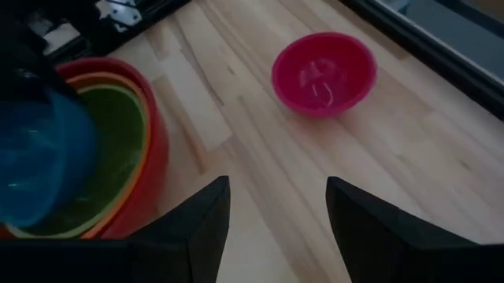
Q: The lime green bowl located at column 118, row 134 is to the right of the end effector, true? Return a boolean.
A: False
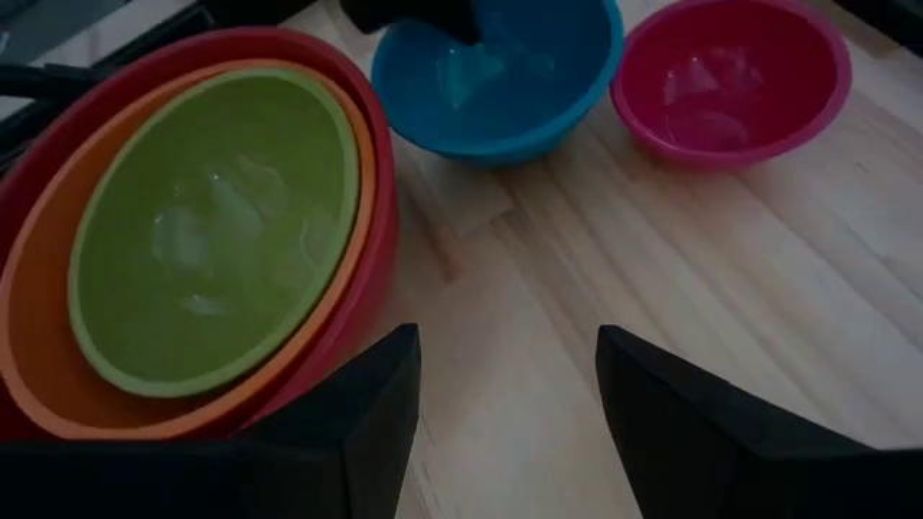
Q: The orange bowl located at column 31, row 359 is to the right of the end effector, true? Return a boolean.
A: False
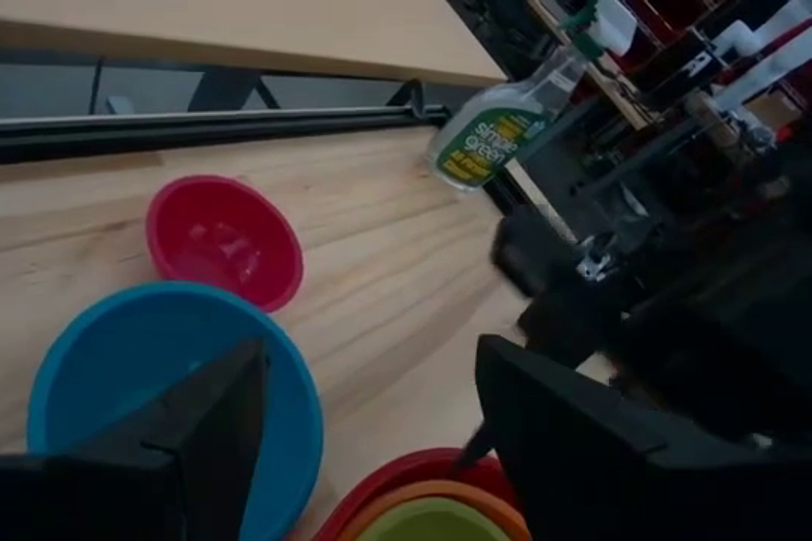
Q: The blue bowl located at column 152, row 376 is to the right of the end effector, true? Return a boolean.
A: False
